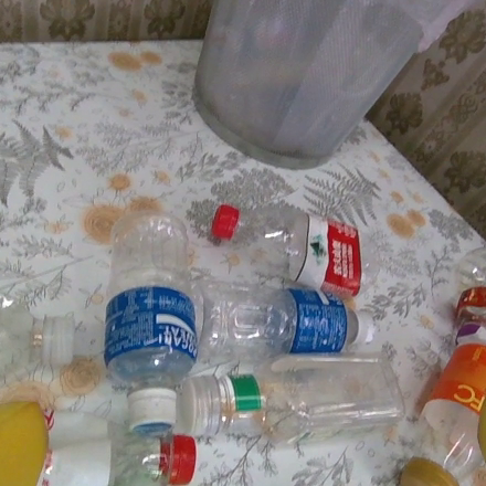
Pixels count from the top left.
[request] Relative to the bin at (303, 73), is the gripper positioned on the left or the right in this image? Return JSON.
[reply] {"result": "left"}
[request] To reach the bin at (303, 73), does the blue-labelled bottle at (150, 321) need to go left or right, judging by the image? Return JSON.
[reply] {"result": "right"}
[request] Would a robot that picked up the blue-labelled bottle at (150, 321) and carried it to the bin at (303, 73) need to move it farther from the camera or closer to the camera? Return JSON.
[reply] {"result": "farther"}
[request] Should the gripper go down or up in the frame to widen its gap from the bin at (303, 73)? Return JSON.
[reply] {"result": "down"}
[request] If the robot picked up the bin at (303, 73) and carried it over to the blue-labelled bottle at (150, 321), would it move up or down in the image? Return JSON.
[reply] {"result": "down"}
